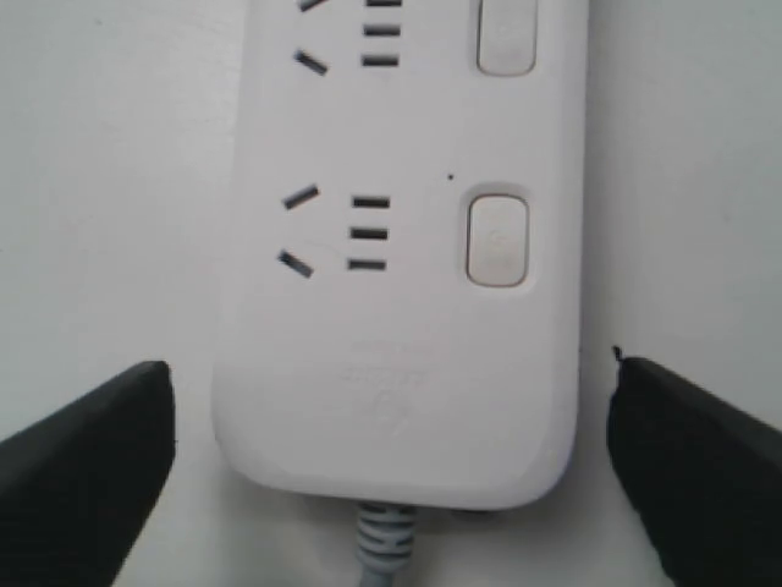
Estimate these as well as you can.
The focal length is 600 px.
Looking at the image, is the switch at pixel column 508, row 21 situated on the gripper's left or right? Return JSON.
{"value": "right"}
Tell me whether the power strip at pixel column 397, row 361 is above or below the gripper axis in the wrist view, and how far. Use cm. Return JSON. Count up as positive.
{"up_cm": 1.6}
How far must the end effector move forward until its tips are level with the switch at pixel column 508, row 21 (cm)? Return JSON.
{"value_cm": 2.9}
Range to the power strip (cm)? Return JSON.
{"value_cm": 11.1}
